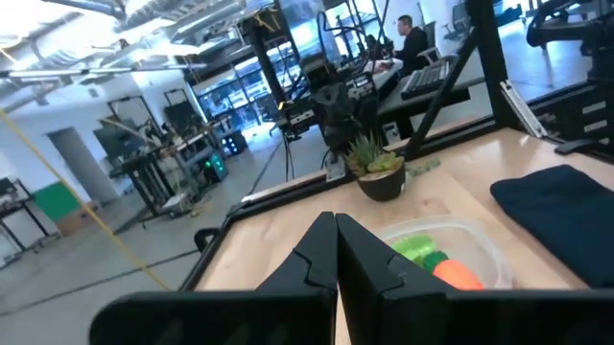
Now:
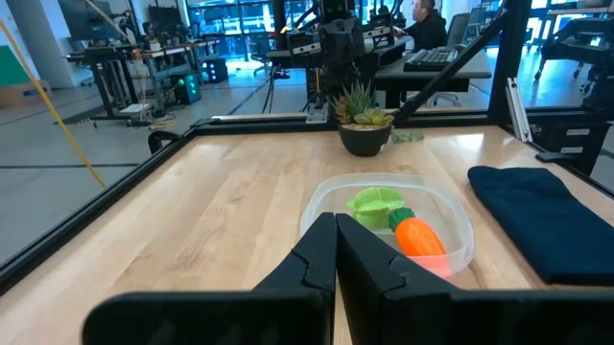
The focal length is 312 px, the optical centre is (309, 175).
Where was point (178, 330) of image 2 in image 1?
on the gripper
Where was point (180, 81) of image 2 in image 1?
[207, 164]
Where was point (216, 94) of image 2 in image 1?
[241, 164]
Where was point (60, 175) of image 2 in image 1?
[125, 282]
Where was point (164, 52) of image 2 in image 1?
[186, 143]
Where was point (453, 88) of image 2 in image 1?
[455, 100]
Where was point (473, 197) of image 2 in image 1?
[503, 215]
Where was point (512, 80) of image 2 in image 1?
[505, 82]
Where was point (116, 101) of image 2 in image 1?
[156, 198]
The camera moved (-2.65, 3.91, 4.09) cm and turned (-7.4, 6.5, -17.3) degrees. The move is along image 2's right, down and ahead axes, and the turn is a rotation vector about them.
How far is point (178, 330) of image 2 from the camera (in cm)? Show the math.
Same point in image 1: it moves with the camera, so can't triangulate
Depth by eye ≈ 3.6 cm
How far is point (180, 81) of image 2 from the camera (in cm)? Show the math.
Same point in image 1: (207, 164)
Lens distortion: small
Corrected for the turn = (207, 164) rotated by (7.4, -6.5, 17.3) degrees = (179, 85)
Disparity in y = 85 - 81 = 4 px, too small to triangulate
Depth by eye ≈ 448.4 cm
